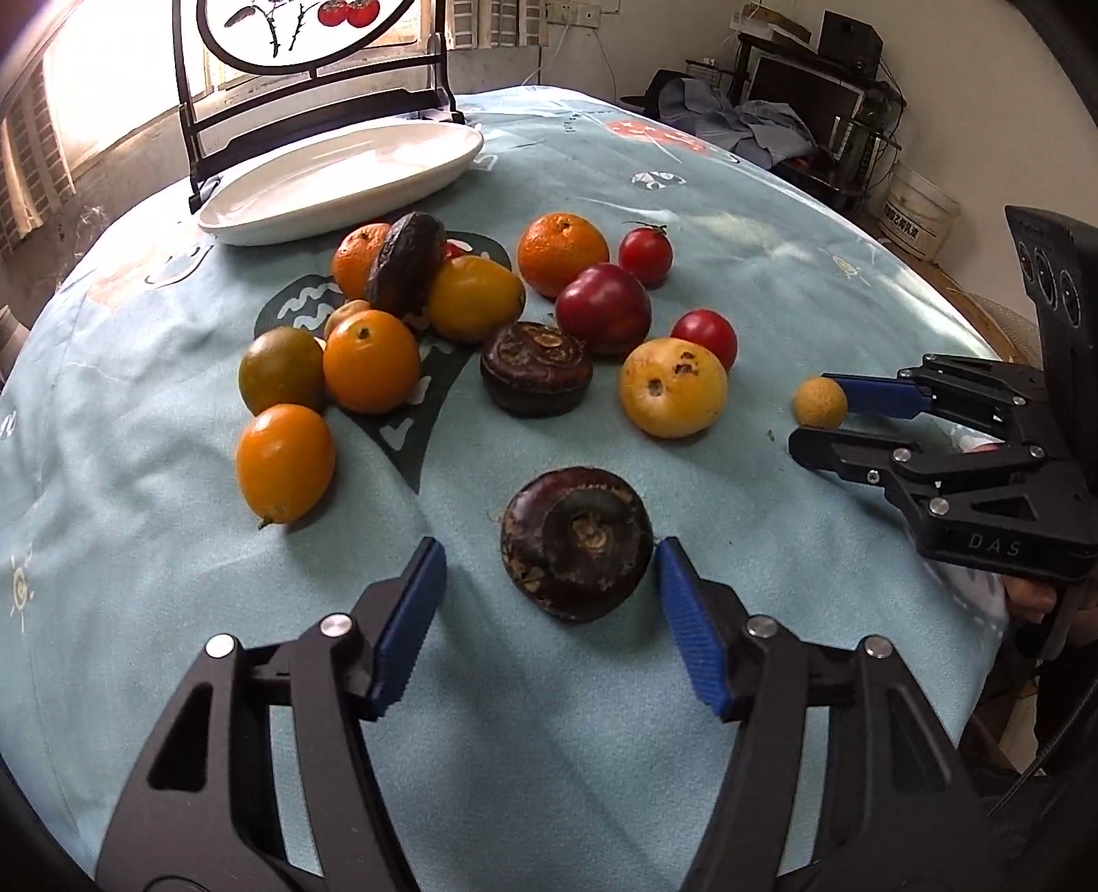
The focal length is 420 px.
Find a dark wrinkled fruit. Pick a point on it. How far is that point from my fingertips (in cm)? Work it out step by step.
Where the fingertips would meet: pixel (548, 545), depth: about 13.1 cm
Dark wrinkled fruit: pixel (577, 527), depth: about 11.2 cm
Forward = object depth - fingertip depth = 11.2 - 13.1 = -1.9 cm
Right of the fingertips: about 0.8 cm
Down from the fingertips: about -1.0 cm
Distance = sqrt(forward^2 + right^2 + down^2) = sqrt((-1.9)^2 + 0.8^2 + (-1.0)^2) = 2.3 cm
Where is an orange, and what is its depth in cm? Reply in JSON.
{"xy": [371, 357], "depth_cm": 13.2}
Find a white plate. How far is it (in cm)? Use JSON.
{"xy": [352, 178], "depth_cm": 30.1}
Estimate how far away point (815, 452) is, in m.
0.141
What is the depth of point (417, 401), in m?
0.158
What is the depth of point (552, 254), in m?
0.181
